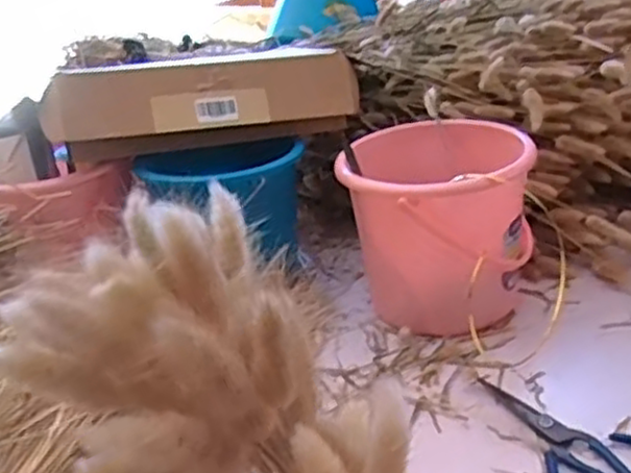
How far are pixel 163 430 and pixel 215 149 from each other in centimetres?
70.7

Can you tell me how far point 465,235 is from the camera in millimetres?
766

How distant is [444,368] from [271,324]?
56.4 cm

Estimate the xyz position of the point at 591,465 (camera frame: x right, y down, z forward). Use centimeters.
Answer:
(23.1, 19.1, 63.5)

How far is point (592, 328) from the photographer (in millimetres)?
813

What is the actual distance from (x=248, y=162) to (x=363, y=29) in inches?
14.12

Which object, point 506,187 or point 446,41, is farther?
point 446,41

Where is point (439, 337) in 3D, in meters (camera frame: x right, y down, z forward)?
(0.136, 0.110, 0.836)

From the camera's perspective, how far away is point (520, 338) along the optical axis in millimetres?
819

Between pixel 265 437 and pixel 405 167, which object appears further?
pixel 405 167

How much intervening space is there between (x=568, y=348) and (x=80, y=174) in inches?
22.40

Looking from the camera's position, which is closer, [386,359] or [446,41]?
[386,359]

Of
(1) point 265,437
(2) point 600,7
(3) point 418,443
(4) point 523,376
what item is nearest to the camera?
(1) point 265,437

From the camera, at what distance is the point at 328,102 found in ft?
3.073

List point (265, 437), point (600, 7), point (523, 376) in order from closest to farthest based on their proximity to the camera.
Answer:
point (265, 437) < point (523, 376) < point (600, 7)

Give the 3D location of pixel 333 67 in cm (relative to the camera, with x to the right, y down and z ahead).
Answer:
(2.2, -20.9, 94.3)

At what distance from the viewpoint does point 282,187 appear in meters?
0.885

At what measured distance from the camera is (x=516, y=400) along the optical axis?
2.388 feet

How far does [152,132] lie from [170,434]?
2.252 feet

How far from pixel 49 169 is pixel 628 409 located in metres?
0.789

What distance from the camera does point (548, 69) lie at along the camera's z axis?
0.960 m

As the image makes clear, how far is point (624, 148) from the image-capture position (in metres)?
0.918

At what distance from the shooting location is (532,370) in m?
0.767
